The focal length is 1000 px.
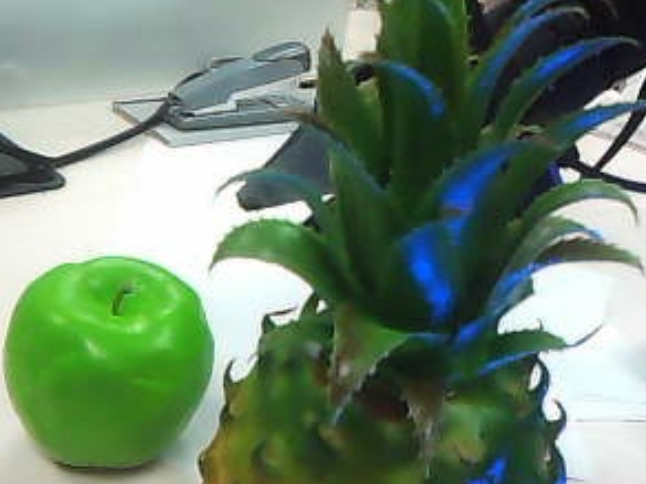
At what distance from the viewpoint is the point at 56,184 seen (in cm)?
62.9

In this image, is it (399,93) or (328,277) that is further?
(328,277)

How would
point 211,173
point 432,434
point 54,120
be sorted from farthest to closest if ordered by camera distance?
point 54,120 > point 211,173 > point 432,434

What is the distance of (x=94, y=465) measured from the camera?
38.0 cm

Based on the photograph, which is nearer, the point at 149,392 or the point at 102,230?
the point at 149,392

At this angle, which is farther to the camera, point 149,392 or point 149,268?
point 149,268

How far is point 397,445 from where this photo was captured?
0.240 meters

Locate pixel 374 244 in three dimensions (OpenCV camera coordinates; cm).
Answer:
(1.2, 0.0, 22.9)

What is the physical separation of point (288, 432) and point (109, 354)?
130 millimetres

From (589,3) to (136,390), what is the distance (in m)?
0.243

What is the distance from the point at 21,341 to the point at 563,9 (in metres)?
0.238

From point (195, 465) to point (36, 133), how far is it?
38.6cm

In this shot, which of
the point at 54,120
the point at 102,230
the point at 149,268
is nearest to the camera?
the point at 149,268

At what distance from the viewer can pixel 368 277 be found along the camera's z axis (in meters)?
0.234

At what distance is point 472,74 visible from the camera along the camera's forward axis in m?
0.218

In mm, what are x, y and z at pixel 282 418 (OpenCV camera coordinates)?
(-10, 44, 248)

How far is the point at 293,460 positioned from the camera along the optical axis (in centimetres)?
24.6

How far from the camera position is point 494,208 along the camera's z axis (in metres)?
0.228

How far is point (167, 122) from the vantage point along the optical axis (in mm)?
758

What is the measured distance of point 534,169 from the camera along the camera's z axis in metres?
0.228

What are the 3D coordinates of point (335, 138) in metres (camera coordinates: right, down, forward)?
(0.003, -0.024, 0.231)

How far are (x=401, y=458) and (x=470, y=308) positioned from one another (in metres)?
0.039

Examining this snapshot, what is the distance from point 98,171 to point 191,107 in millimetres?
110
